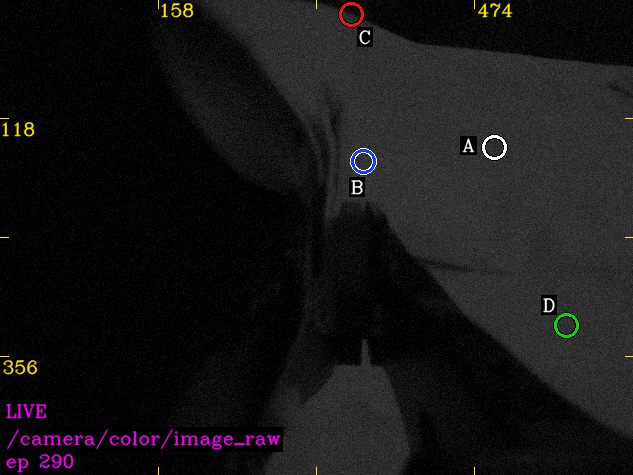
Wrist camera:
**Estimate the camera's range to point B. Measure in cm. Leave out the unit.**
16.2

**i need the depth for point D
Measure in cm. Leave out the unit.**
16.1

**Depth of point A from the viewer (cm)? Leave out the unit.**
17.1

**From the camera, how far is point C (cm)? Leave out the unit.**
19.0

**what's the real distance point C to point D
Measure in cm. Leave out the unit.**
17.6

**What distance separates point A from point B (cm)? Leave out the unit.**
6.2

